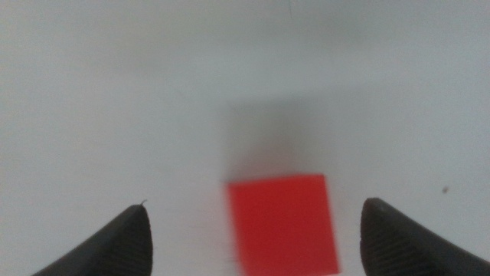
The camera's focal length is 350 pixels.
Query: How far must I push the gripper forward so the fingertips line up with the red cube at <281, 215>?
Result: 4.5 cm
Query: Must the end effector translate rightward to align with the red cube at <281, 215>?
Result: yes
